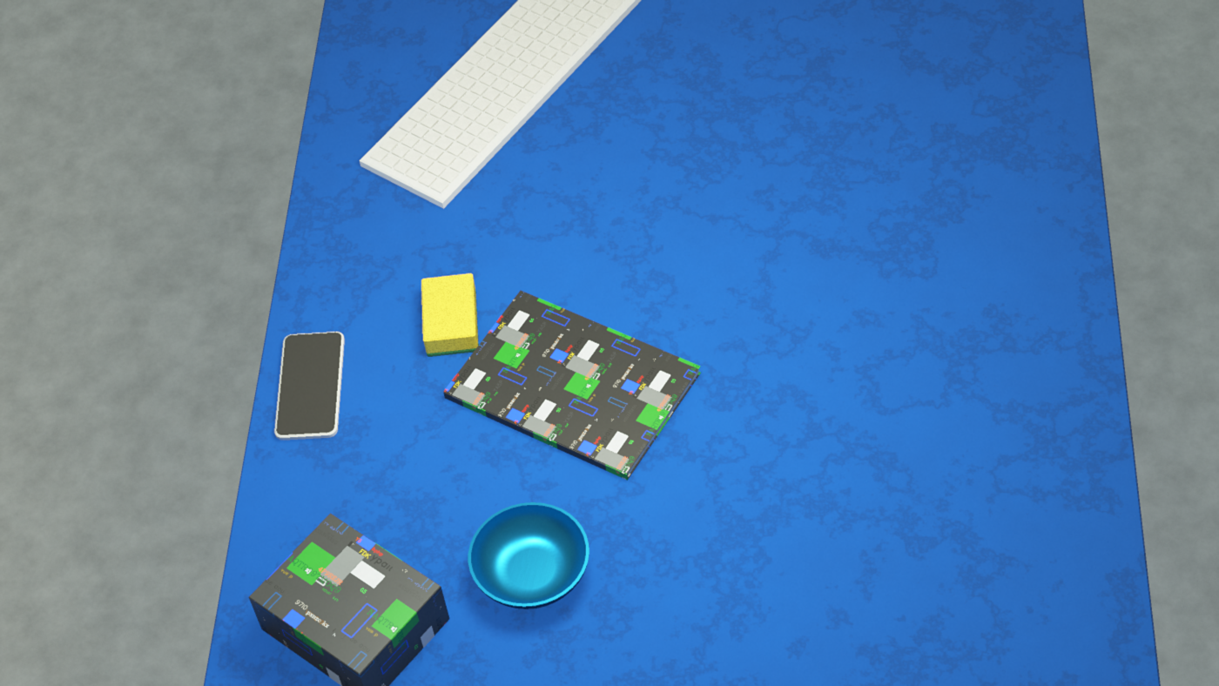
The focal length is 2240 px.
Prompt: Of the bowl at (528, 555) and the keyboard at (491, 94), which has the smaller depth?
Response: the bowl

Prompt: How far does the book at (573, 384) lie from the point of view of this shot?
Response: 8.2 feet

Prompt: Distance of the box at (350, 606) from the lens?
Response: 7.5 feet

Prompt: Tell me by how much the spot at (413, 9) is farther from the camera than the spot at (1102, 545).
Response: 1.9 feet

